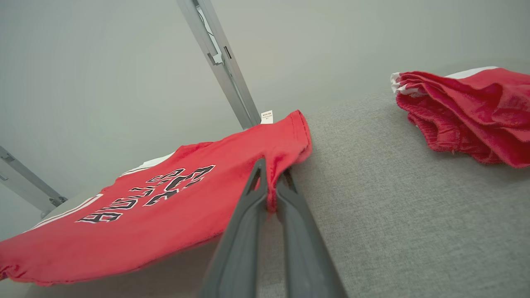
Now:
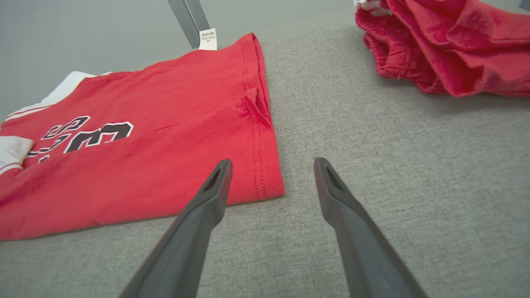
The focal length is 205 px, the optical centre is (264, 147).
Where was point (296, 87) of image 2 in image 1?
[352, 164]
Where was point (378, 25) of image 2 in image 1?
[420, 106]
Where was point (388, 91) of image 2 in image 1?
[444, 163]
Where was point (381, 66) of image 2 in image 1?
[432, 142]
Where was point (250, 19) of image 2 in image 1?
[291, 101]
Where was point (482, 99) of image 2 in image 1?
out of view
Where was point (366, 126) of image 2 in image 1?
[432, 199]
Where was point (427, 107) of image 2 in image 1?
[489, 177]
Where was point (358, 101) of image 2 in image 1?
[417, 174]
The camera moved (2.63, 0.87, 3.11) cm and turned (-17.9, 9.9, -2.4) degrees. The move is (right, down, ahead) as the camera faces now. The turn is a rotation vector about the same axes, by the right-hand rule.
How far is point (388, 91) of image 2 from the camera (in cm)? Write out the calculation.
In image 1: (444, 163)
Lens distortion: too large to triangulate
Depth by eye ≈ 17.6 cm
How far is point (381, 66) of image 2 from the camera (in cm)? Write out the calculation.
In image 1: (432, 142)
Lens distortion: small
With the camera's turn undone = (432, 142) rotated by (17.9, -9.9, 2.4) degrees = (387, 86)
Parallax in y = 86 - 66 = 20 px
Pixels from centre = 86 - 147 = -61 px
Depth = (focal length × move down - pixels from centre × move ahead) / parallax = (205 × 0.87 - (-61) × 3.11) / 20 = (178.35 - (-189.71)) / 20 = 368.06 / 20 = 18.4 cm
